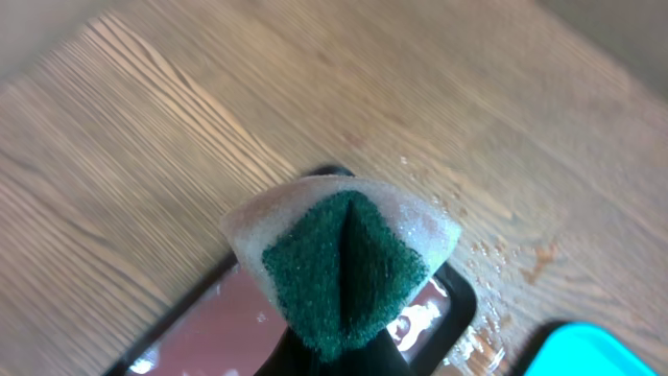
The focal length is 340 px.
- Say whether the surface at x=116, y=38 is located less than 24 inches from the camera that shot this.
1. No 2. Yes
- 2.
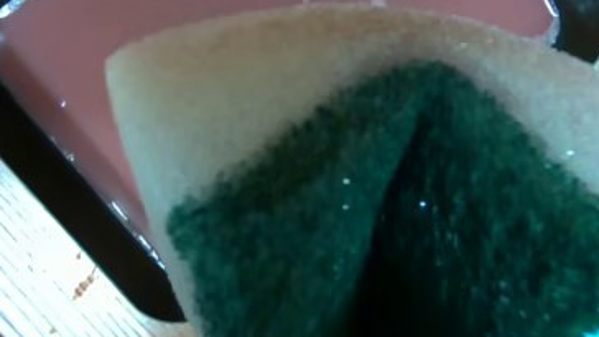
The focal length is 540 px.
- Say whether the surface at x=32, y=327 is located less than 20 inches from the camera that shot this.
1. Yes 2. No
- 1.
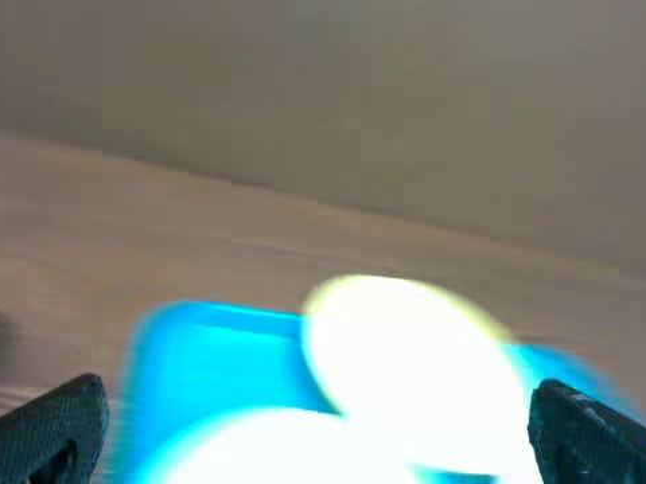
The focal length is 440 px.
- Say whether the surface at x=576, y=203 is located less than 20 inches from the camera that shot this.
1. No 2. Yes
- 1.
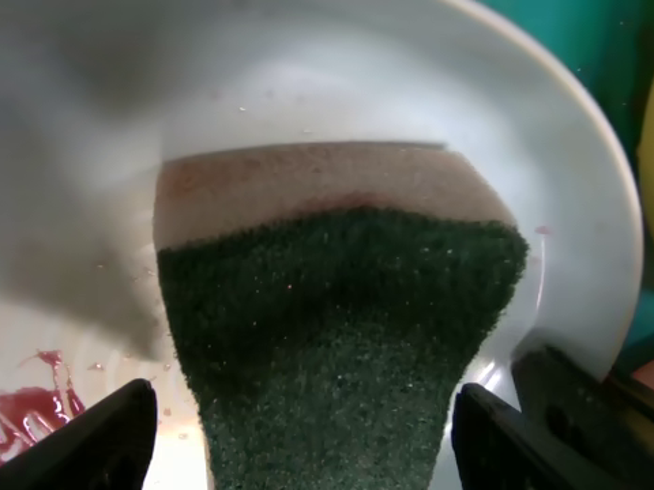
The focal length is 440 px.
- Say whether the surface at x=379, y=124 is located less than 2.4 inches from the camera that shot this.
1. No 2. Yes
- 1.
